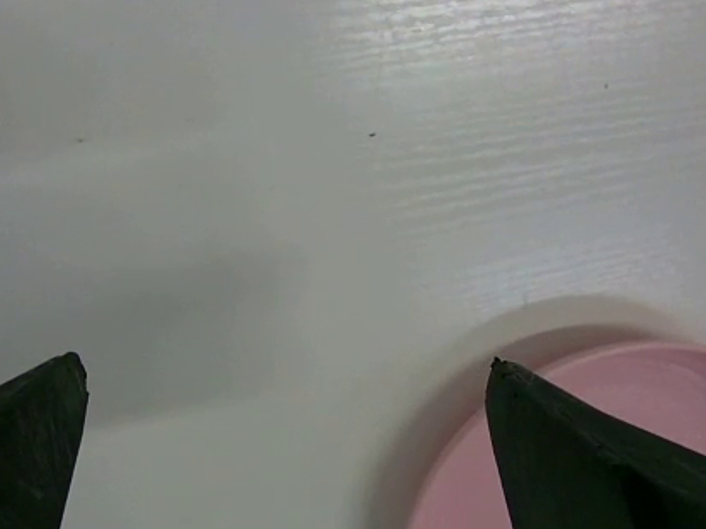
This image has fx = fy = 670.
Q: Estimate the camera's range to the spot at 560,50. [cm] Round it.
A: That's 25 cm.
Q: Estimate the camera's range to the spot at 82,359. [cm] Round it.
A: That's 25 cm.
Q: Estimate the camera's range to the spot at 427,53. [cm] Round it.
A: That's 24 cm.
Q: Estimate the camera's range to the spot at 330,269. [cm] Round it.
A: That's 26 cm.
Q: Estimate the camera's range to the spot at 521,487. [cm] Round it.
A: That's 12 cm.
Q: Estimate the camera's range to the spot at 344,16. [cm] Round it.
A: That's 24 cm.
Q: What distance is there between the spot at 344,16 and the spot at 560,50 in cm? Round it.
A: About 8 cm.
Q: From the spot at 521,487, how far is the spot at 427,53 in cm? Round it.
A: The distance is about 17 cm.
